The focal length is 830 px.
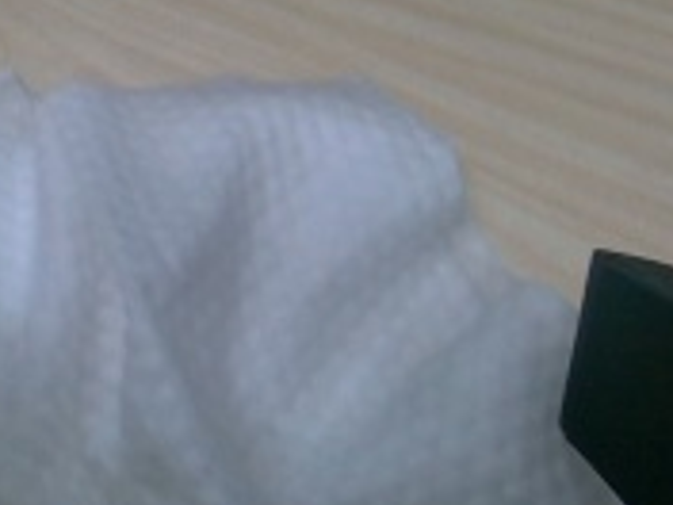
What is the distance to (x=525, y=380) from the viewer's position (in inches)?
4.18

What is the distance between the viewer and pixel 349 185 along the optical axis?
12.6 centimetres

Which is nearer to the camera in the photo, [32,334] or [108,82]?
[32,334]

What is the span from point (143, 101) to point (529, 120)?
6.5cm

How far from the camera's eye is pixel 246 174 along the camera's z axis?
120 millimetres

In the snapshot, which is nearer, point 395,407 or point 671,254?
point 395,407

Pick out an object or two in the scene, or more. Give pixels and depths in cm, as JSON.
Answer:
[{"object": "tissue", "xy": [238, 342], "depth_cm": 11.4}]

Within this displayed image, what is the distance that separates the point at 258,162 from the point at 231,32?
0.042 metres

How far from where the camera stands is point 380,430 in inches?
4.20

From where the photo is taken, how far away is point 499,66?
15.4 centimetres

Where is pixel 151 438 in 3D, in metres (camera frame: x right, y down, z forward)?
(-0.023, 0.023, 0.102)

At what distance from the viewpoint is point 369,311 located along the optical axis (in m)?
0.122

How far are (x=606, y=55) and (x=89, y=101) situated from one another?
91 millimetres

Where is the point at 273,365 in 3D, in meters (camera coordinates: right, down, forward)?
(-0.009, 0.015, 0.115)

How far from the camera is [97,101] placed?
4.68 inches

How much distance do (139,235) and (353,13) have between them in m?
0.069

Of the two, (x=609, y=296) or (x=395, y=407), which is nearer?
(x=609, y=296)

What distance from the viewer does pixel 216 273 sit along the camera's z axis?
11.4 cm
